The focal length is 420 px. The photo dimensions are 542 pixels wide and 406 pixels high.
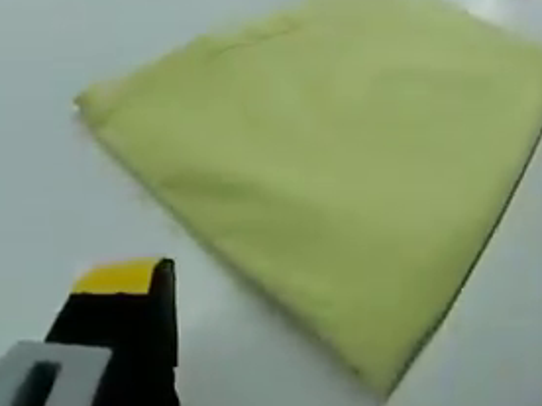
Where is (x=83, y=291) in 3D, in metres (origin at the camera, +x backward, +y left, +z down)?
(-0.100, 0.050, 0.026)

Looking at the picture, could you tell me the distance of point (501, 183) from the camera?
0.717 feet

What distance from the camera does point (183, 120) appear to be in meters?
0.221

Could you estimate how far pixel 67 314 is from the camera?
9.0 centimetres

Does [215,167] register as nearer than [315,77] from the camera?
Yes

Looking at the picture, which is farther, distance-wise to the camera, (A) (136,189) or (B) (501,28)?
(B) (501,28)

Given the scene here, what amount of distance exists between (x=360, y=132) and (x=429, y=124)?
5.0 cm

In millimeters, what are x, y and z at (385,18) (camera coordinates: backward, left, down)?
(-328, -98, -161)

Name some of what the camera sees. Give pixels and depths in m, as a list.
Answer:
- yellow garment [340, 140]: 0.227 m

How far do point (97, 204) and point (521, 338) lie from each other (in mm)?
202

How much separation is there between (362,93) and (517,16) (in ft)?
1.040

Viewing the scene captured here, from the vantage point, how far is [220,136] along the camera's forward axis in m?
0.218

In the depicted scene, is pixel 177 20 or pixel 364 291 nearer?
pixel 364 291

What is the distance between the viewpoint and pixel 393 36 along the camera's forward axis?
12.23 inches

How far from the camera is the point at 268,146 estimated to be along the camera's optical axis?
0.218 metres

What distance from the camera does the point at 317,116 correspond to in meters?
0.236

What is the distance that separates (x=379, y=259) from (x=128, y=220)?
4.50 inches

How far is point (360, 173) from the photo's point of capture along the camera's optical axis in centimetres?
21.4
